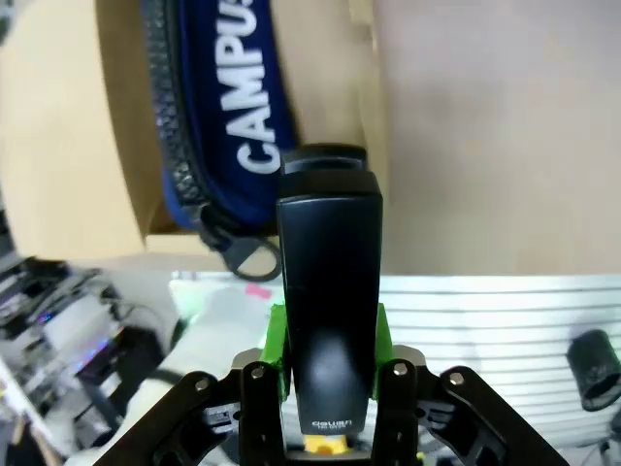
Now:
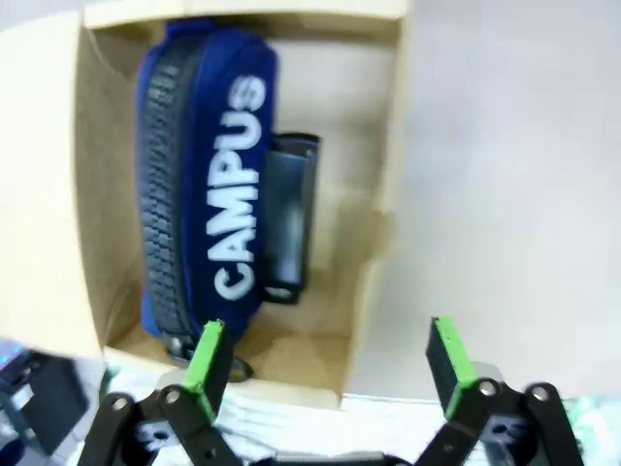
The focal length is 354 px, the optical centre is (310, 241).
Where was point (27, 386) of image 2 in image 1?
[114, 374]
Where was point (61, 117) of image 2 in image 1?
[91, 39]
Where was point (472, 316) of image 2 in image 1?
[511, 164]
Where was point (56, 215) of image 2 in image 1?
[94, 119]
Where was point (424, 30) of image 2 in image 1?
out of view
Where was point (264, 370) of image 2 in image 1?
hidden
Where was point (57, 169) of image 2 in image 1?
[92, 80]
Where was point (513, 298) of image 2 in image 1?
[551, 141]
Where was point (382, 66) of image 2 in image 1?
out of view
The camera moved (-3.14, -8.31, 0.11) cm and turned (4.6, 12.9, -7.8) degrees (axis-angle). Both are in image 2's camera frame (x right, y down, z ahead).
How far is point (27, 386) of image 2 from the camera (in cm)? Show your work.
Same point in image 1: (114, 374)
Lens distortion: too large to triangulate
Depth by eye ≈ 125.1 cm
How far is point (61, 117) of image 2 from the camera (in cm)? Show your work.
Same point in image 1: (91, 39)
Lens distortion: too large to triangulate
Depth by eye ≈ 16.7 cm
